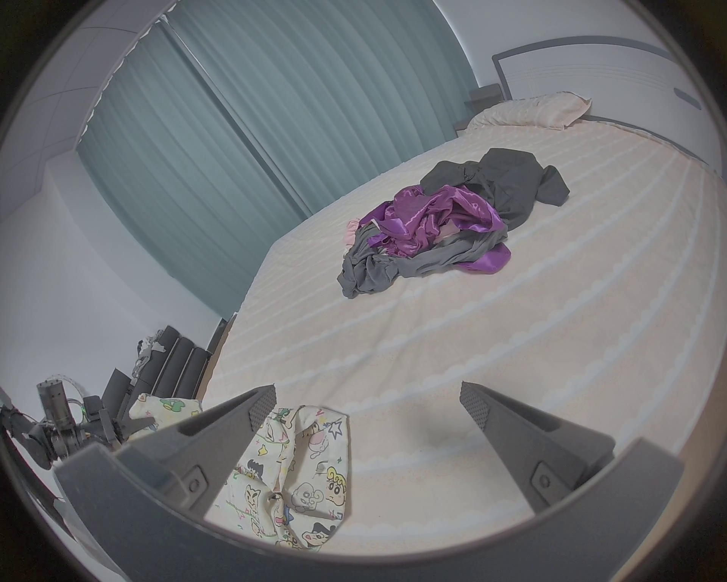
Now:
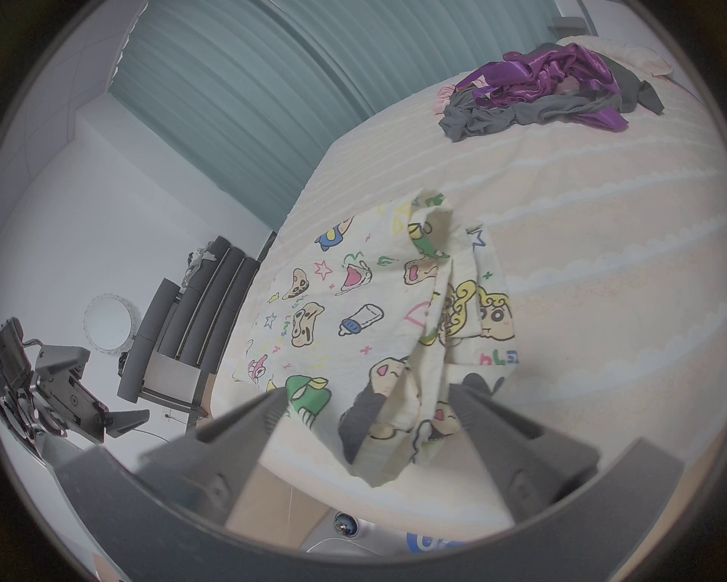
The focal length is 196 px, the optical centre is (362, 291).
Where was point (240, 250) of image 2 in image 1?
[189, 340]
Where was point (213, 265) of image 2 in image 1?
[162, 357]
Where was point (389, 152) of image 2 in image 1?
[305, 292]
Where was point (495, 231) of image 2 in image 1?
[352, 420]
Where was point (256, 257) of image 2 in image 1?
[205, 347]
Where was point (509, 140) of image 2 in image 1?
[386, 306]
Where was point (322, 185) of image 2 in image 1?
[256, 309]
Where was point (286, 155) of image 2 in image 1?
[232, 249]
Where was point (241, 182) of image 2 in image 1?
[190, 271]
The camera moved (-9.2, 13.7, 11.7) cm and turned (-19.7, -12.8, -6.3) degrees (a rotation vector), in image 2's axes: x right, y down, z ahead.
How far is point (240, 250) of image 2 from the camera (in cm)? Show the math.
In image 1: (189, 340)
Lens distortion: too large to triangulate
Estimated depth ≈ 178.4 cm
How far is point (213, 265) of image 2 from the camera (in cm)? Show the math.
In image 1: (162, 357)
Lens distortion: too large to triangulate
Estimated depth ≈ 152.3 cm
